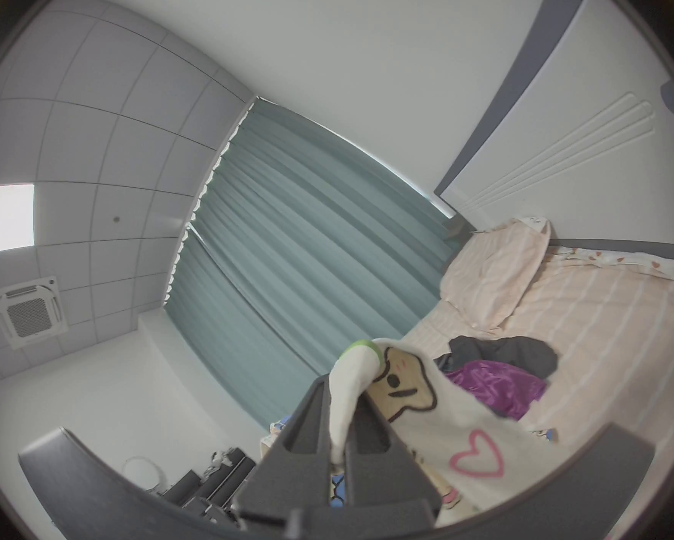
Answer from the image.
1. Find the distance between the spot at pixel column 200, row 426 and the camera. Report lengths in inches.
72.1
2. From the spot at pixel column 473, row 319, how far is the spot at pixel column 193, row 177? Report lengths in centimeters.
268.3
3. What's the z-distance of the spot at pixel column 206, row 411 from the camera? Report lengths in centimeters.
191.2
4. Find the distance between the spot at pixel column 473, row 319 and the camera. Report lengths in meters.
0.602
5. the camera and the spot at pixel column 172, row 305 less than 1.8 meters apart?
Nope
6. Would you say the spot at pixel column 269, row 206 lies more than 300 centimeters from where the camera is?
Nope
